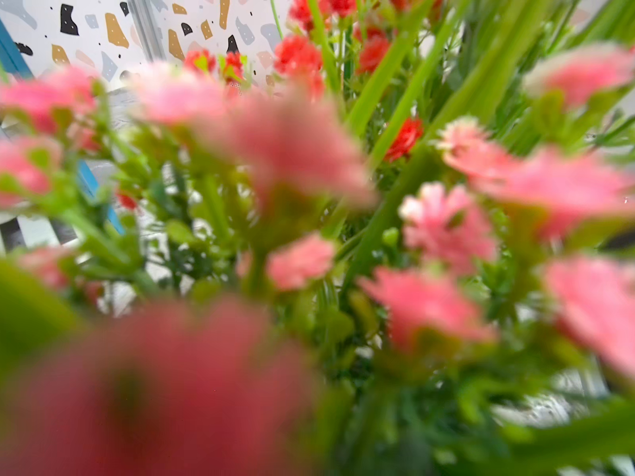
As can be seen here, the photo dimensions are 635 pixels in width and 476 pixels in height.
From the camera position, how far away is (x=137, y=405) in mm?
38

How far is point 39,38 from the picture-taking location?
445mm

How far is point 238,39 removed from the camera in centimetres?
51.4

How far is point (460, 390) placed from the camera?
0.220 feet

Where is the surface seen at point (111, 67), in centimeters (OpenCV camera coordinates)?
(-43.7, -33.9, 55.9)

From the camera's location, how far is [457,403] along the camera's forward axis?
70 mm

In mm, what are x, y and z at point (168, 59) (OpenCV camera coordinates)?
(-322, -361, 576)

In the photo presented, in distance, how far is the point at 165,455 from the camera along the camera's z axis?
1.44 inches

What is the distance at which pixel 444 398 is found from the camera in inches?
2.79

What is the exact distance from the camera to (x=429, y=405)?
7.2cm

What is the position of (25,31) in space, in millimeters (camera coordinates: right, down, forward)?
(-477, -318, 428)

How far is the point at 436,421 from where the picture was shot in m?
0.070
